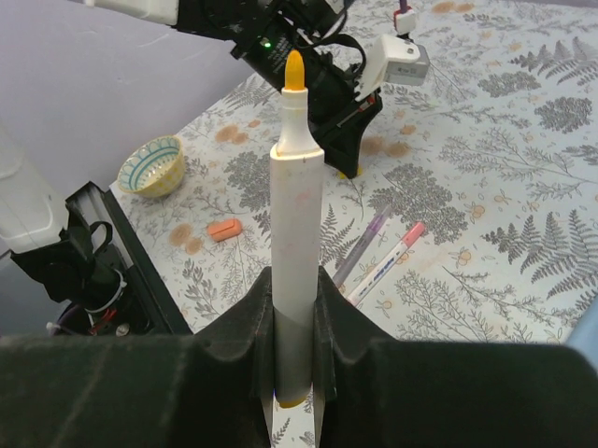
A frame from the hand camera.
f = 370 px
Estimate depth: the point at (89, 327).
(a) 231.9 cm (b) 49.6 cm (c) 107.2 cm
b
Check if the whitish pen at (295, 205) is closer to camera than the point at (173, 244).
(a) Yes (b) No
a
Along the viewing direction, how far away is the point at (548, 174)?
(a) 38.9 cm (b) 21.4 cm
a
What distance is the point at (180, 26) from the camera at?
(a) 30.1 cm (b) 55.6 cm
a
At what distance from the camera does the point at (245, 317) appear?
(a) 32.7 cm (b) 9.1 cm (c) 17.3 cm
b
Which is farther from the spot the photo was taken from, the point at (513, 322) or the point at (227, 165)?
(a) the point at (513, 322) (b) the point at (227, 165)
b
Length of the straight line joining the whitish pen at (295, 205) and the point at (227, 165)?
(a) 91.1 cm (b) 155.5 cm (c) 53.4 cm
c
